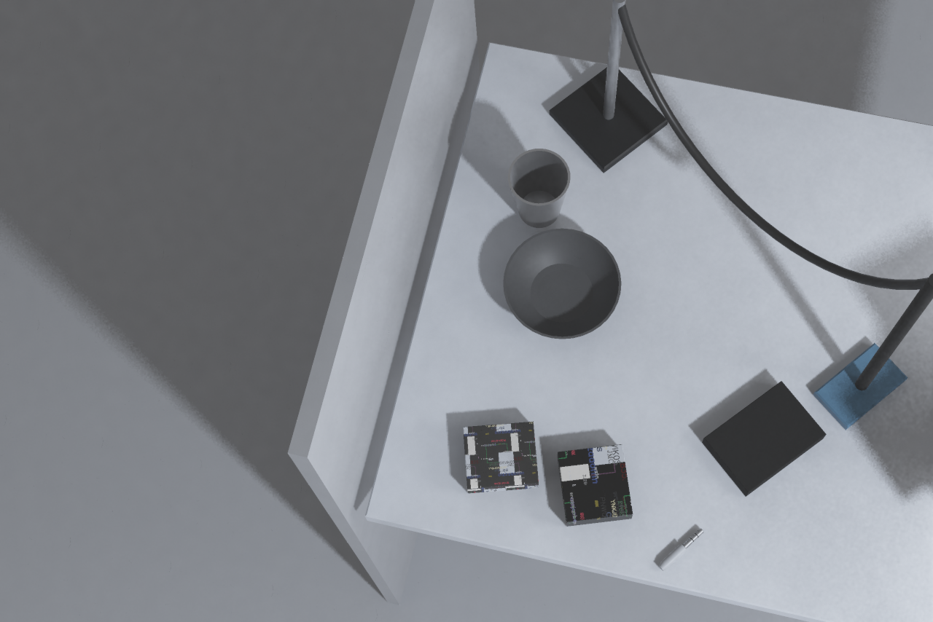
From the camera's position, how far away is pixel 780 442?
173.7cm

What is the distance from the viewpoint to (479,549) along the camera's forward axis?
2.435 metres

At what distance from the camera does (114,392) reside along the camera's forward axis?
100.47 inches

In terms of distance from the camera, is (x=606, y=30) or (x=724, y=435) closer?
(x=724, y=435)

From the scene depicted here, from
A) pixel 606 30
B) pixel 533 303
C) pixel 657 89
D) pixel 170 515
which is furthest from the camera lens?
pixel 606 30

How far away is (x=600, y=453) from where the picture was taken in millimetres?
1738

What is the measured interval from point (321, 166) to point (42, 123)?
52.1 centimetres

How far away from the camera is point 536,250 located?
1.832m

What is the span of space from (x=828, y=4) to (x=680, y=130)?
1.141 meters

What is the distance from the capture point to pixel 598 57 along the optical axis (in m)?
2.717

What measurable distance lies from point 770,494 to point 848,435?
11.8 centimetres

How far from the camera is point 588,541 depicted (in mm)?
1734

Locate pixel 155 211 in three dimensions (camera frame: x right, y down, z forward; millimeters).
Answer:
(-550, -176, 2658)

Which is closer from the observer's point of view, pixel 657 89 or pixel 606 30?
pixel 657 89

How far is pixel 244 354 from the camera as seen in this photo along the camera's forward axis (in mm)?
2563

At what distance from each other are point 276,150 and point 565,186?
1.008m

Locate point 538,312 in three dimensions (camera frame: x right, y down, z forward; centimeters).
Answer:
(8.7, 0.1, 182.3)
